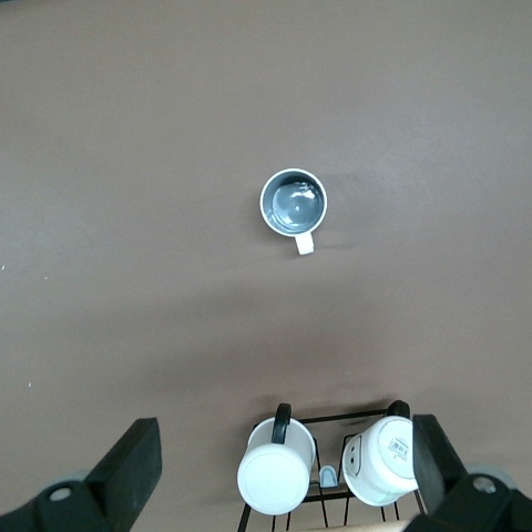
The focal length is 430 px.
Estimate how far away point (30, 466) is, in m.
0.67
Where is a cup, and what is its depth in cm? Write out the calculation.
Location: (276, 464)
Edge pixels: (247, 449), (309, 471)
Span in the image = sqrt((309 - 247)^2 + (471 - 449)^2) = 66 px
True span: about 7.7 cm
Distance from the camera = focal length * true span / span in the image = 430 * 7.7 / 66 = 50.2 cm
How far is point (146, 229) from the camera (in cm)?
62.8
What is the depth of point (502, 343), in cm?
62.4
